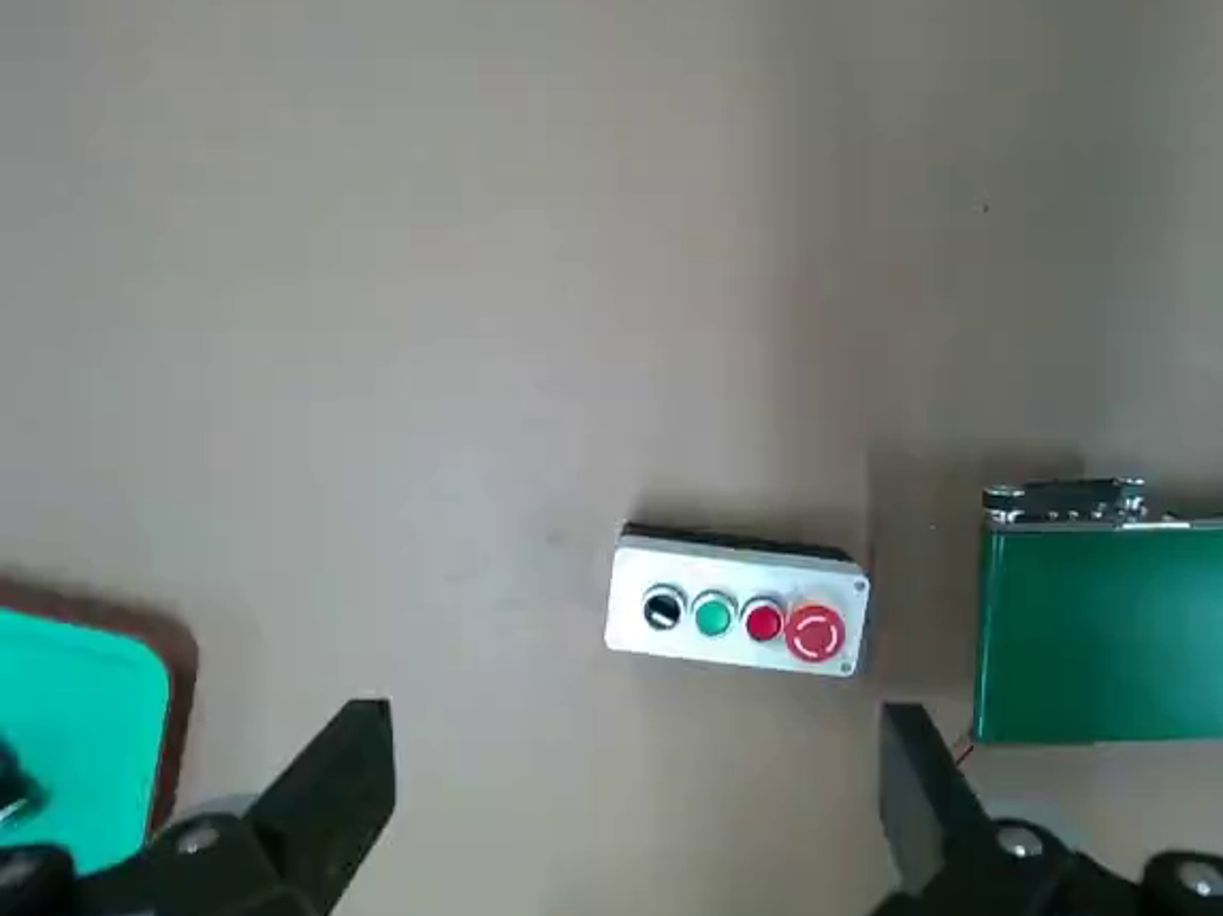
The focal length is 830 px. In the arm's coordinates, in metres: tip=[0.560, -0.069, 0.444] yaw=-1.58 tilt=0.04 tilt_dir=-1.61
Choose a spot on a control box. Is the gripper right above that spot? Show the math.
Control box: pixel (735, 607)
Spot straight below the gripper: (662, 438)
Offset right in the picture ~ 0.047 m
Offset up in the picture ~ -0.103 m
Picture right, in the arm's axes = (cos(yaw), sin(yaw)) = (cos(-1.58), sin(-1.58)) = (-0.009, -1.000)
Picture up, in the arm's axes = (-sin(yaw), cos(yaw)) = (1.000, -0.009)
Move = offset right * picture right + offset up * picture up = 0.047 * (-0.009, -1.000) + (-0.103) * (1.000, -0.009) = (-0.103, -0.046) m
New position = tip + move = (0.560, -0.069) + (-0.103, -0.046) = (0.457, -0.115) m
Length of the move = sqrt((-0.103)**2 + (-0.046)**2) = 0.113 m
Lined up (within 0.02 m)? 0.113 >= 0.02, so no
